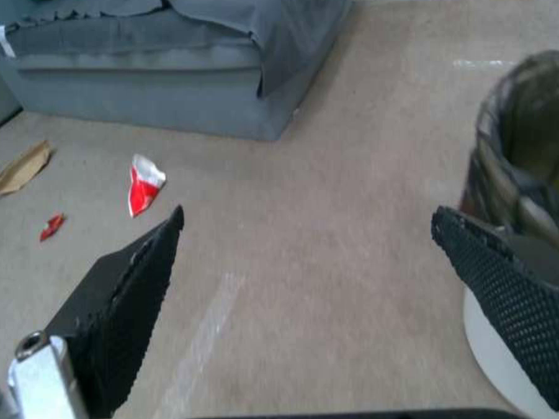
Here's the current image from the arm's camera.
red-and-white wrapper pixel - column 143, row 184
